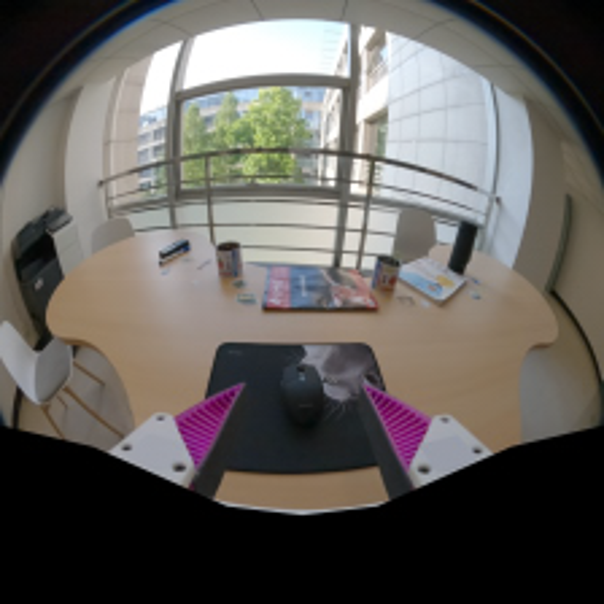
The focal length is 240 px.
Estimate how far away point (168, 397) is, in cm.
32.4
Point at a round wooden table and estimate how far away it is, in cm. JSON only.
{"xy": [163, 311], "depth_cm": 50.8}
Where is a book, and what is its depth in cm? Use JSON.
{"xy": [432, 279], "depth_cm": 69.6}
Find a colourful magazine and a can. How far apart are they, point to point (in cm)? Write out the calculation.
Colourful magazine: at (319, 287), depth ≈ 62.1 cm
Can: at (230, 262), depth ≈ 62.5 cm
Difference across the image ≈ 25.3 cm
Depth difference = 62.5 − 62.1 = 0.4 cm
Straight-line distance = √(difference across the image² + depth difference²) = √(25.3² + 0.4²) = 25.3 cm
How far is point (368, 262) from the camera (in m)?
2.085
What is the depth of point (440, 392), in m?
0.358
